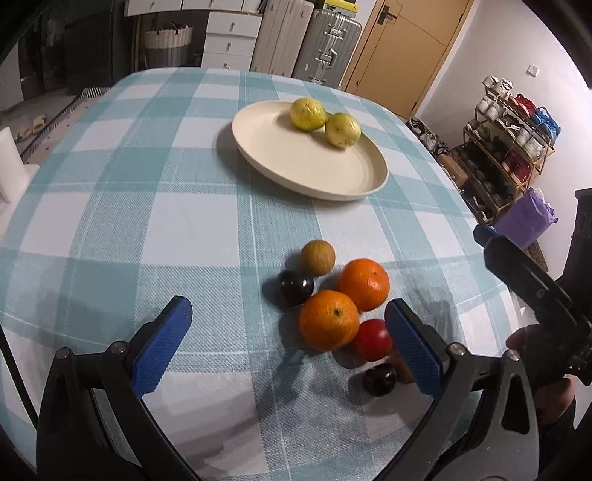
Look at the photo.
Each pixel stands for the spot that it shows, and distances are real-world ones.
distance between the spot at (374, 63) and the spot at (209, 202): 269.5cm
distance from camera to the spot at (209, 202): 22.4cm
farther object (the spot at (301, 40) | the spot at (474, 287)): the spot at (301, 40)
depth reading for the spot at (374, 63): 188.1cm
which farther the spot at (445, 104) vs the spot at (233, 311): the spot at (445, 104)
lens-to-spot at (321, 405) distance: 14.6cm
